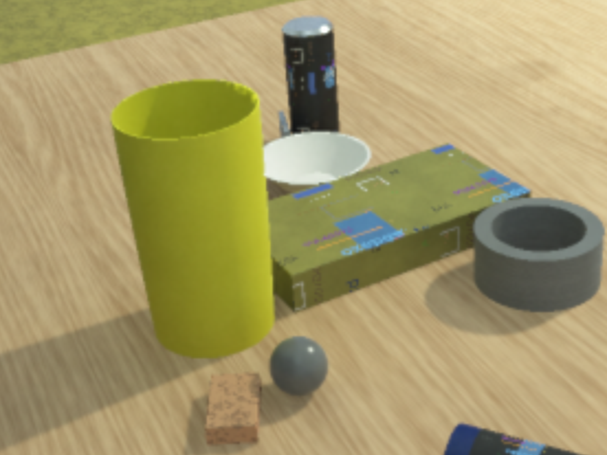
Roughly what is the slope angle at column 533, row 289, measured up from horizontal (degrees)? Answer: Approximately 90°
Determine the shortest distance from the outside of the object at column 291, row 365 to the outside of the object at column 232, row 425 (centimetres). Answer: Approximately 0.9 centimetres
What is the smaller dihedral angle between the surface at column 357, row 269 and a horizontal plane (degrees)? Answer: Approximately 90°
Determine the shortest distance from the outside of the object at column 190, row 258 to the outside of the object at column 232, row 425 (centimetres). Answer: Approximately 4.1 centimetres
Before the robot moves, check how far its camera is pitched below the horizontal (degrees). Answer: Approximately 30°
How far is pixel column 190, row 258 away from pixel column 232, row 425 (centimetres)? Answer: Approximately 12.8 centimetres
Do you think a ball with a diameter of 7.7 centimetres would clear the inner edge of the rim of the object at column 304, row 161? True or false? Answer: True
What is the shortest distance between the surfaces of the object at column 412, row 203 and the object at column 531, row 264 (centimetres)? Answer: Approximately 1.7 centimetres
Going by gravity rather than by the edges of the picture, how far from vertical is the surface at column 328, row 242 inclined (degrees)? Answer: Approximately 90°
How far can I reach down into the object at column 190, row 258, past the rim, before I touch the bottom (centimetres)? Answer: Approximately 18.8 centimetres
